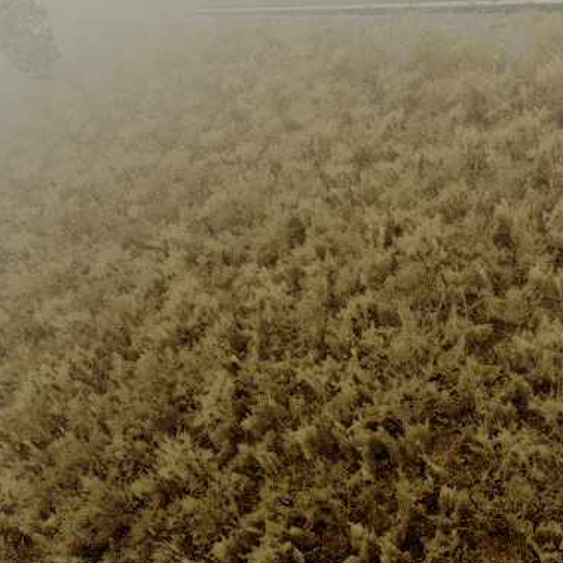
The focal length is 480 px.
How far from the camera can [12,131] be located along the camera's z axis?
1980 cm

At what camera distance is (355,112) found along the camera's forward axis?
8819mm

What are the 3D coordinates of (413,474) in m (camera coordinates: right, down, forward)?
(1.10, 1.61, 3.71)

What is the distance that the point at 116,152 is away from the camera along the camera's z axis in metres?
12.6

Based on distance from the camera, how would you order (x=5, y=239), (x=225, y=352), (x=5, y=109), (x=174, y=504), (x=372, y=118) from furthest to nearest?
(x=5, y=109), (x=5, y=239), (x=372, y=118), (x=225, y=352), (x=174, y=504)

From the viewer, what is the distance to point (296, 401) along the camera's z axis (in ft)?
15.3

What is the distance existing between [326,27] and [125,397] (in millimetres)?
12814

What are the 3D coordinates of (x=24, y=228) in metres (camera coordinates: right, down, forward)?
(-5.89, -1.13, 11.52)

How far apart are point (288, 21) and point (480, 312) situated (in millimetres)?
16680

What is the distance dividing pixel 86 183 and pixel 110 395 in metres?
7.46

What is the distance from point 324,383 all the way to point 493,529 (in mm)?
2058

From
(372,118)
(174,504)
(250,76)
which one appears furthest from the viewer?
(250,76)

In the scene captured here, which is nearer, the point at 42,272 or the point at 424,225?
the point at 424,225

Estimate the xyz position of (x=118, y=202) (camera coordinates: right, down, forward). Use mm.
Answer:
(-3389, -1556, 10448)

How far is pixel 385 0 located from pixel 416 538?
15.1 metres

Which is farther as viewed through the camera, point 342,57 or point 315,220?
point 342,57

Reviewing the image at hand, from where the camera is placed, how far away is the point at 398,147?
762cm

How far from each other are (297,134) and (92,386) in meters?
5.72

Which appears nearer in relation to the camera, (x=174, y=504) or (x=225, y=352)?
(x=174, y=504)

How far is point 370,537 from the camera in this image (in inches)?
128

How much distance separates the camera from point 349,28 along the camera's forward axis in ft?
44.4

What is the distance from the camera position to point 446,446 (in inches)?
150

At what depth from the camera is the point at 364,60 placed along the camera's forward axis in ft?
33.9
